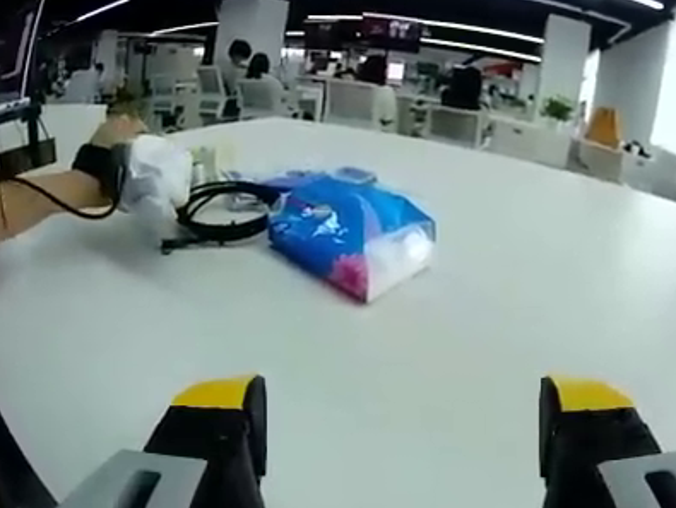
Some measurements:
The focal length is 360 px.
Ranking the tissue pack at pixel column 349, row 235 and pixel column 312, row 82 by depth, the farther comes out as pixel column 312, row 82.
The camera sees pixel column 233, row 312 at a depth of 0.3 m.
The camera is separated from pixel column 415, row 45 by 4.6 m.
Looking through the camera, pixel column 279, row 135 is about 1.0 m away.
